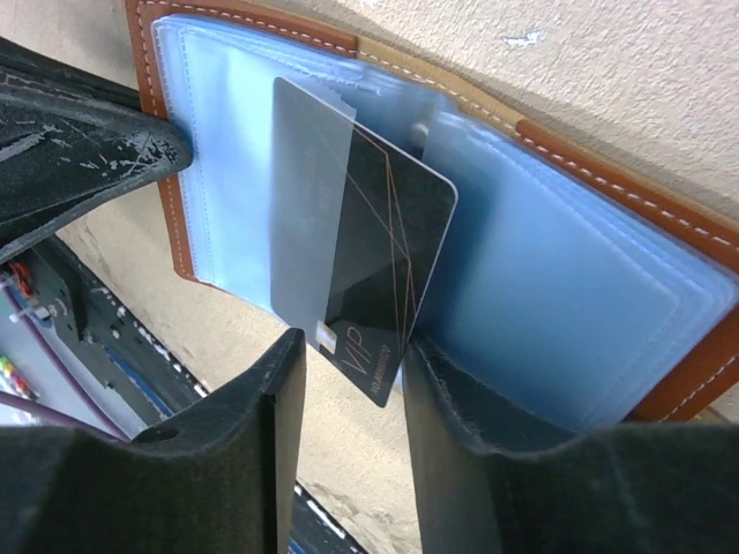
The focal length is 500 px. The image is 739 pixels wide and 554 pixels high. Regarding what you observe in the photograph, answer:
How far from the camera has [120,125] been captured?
5.13 inches

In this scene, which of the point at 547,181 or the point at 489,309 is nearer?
the point at 547,181

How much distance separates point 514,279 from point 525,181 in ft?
0.073

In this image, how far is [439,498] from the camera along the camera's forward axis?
86mm

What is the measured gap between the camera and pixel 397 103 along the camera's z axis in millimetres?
112

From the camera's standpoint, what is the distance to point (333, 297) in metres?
0.144

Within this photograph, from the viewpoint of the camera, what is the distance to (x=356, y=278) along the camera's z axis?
0.133 meters

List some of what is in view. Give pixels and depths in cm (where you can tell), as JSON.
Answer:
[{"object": "card holder", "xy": [577, 301], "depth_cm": 10.3}, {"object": "clear leaf", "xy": [230, 173]}]

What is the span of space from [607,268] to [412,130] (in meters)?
0.050

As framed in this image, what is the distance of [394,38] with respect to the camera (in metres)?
0.112

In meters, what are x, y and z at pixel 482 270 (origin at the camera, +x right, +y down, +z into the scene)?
(0.026, -0.001, 0.115)

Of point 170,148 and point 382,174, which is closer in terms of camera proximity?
point 382,174

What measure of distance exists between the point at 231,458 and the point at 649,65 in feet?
0.298

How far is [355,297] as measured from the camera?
0.137 meters

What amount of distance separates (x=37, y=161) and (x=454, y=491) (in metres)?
0.129

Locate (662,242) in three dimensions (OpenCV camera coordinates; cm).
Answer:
(5.2, -0.6, 9.0)

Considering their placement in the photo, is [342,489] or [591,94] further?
[342,489]

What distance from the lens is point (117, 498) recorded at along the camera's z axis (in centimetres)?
4.0
